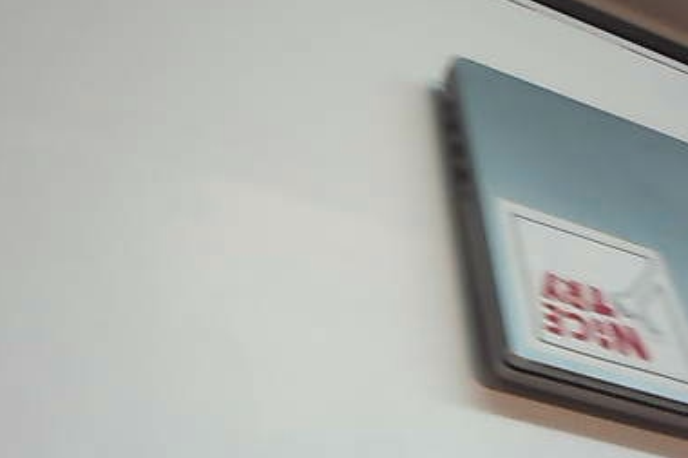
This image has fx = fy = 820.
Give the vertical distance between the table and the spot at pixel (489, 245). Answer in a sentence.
Its height is 2 cm.

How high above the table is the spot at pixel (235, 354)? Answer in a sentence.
It's 0 cm up.

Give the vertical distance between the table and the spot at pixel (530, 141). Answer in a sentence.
Its height is 2 cm.

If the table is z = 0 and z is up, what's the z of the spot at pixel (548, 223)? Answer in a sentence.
It's 2 cm up.

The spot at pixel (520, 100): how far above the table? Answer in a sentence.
It's 2 cm up.

